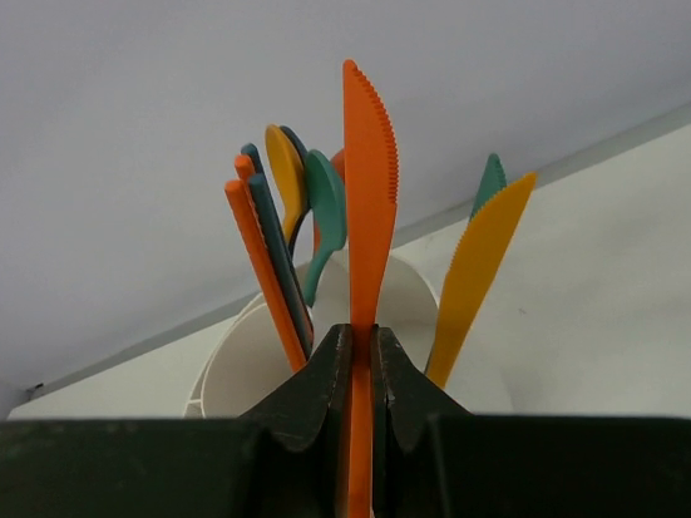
the spot at pixel (x=151, y=270) z distance from camera: 0.48 m
the spot at pixel (x=177, y=107) depth value: 0.34 m
the spot at pixel (x=538, y=121) z distance from camera: 0.33 m
the spot at pixel (x=82, y=311) or the spot at pixel (x=20, y=80) nearer camera: The spot at pixel (x=20, y=80)
the spot at pixel (x=78, y=117) distance from viewpoint: 0.35 m
Euclidean distance the spot at pixel (x=177, y=107) to the spot at pixel (x=20, y=80): 0.10 m
Euclidean the spot at pixel (x=196, y=78)–the spot at pixel (x=78, y=117): 0.10 m
depth at the spot at pixel (x=196, y=78): 0.33 m
